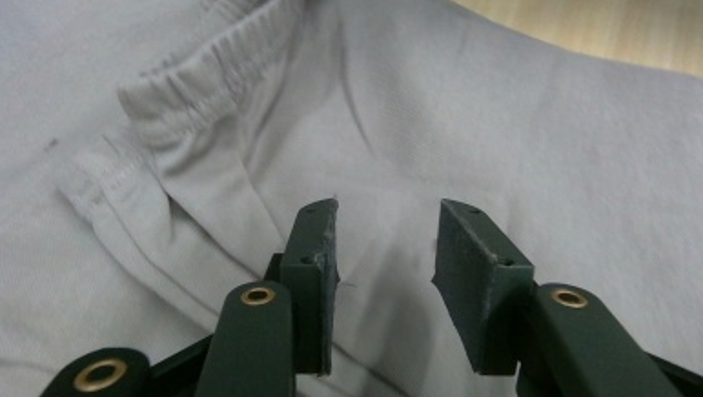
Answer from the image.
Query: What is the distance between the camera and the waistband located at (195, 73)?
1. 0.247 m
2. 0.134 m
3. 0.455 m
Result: 2
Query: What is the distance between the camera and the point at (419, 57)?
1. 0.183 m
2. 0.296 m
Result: 1
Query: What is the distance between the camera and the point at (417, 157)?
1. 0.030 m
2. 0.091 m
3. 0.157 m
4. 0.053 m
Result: 3
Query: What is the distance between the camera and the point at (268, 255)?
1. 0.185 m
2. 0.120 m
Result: 2
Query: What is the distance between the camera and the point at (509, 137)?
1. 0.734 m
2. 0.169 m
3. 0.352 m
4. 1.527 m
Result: 2
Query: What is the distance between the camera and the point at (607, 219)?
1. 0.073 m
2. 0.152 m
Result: 2
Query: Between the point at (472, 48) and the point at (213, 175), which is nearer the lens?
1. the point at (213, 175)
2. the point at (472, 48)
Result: 1
